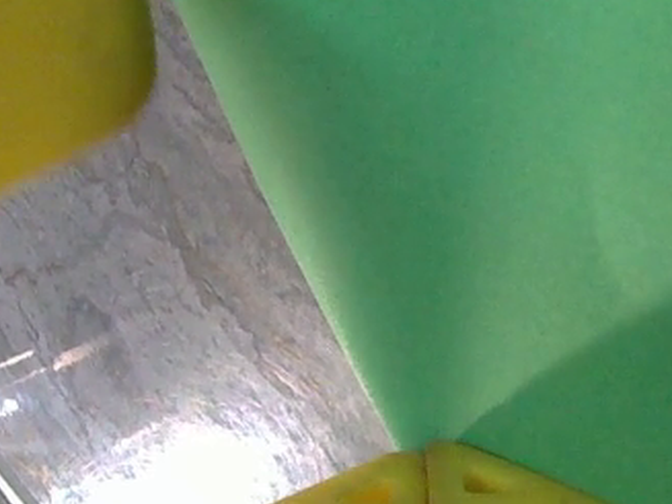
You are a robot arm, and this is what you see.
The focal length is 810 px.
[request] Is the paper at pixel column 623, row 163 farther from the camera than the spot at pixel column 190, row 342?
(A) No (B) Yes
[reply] A
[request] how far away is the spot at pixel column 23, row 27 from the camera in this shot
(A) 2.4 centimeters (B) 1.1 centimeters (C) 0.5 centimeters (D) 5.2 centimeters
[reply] D
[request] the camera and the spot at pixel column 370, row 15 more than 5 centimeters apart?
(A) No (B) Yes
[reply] B
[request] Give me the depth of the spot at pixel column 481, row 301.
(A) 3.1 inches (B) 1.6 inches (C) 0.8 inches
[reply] A
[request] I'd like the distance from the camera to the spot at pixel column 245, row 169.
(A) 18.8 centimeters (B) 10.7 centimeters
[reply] B
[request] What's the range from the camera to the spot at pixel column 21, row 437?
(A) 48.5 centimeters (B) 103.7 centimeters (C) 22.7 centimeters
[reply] C
